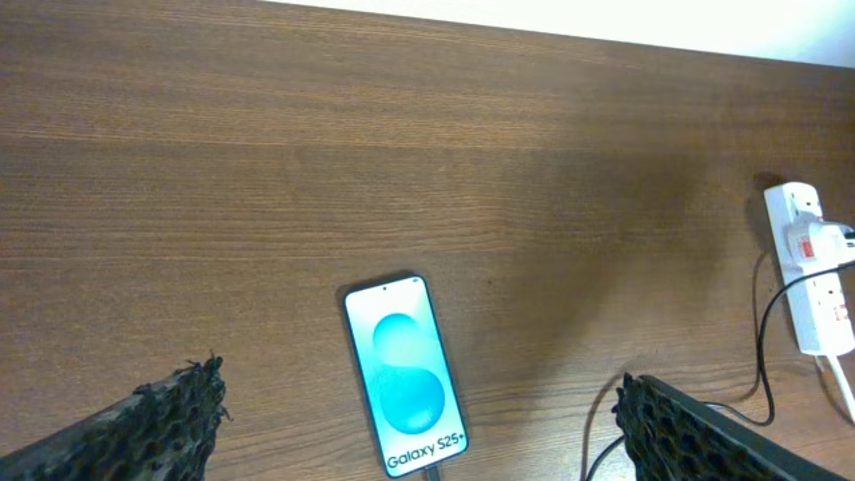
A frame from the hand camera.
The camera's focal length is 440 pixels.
How far ahead, along the approach direction, is the phone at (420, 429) from the gripper fingers? I need it in centimeters.
Answer:
18.8 centimetres.
distance left right from fingers to the phone? I need it in centimeters.
Answer:
Left 0.6 centimetres.
Would the jaws have to travel up or down in the wrist-cam image to be aimed directly at the phone?
Answer:
Down.
